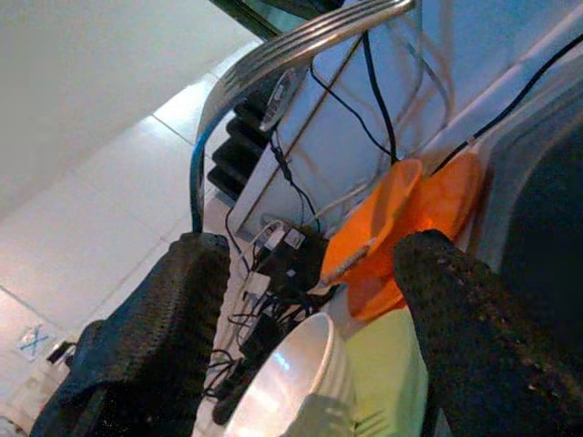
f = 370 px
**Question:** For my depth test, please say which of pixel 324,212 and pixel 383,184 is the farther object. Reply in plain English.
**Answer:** Measured from the camera, the farther of pixel 324,212 and pixel 383,184 is pixel 324,212.

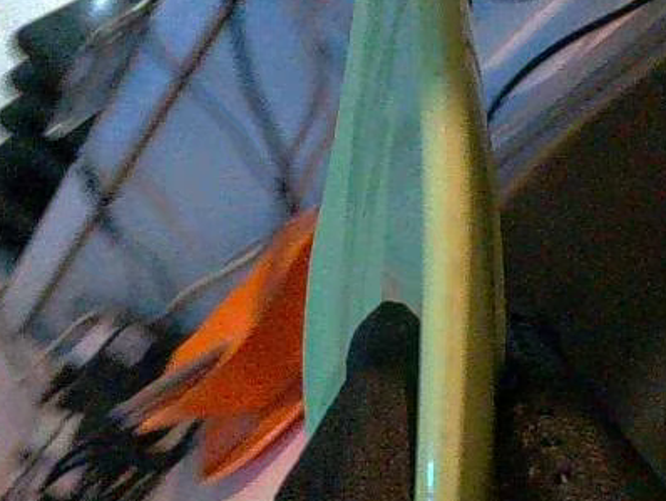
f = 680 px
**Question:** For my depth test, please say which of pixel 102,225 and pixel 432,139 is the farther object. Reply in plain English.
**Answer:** Measured from the camera, the farther of pixel 102,225 and pixel 432,139 is pixel 102,225.

